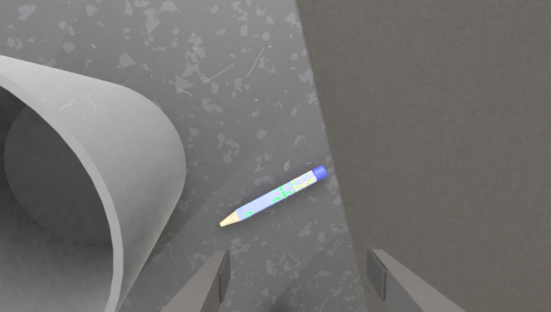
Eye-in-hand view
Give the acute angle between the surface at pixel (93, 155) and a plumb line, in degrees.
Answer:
1 deg.
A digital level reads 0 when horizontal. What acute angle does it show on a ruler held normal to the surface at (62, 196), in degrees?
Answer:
90 deg.
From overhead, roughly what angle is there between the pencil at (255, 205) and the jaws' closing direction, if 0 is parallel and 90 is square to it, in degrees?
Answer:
26 deg.
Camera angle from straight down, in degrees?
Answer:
13 deg.
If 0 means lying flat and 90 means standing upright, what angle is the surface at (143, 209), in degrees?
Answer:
89 deg.
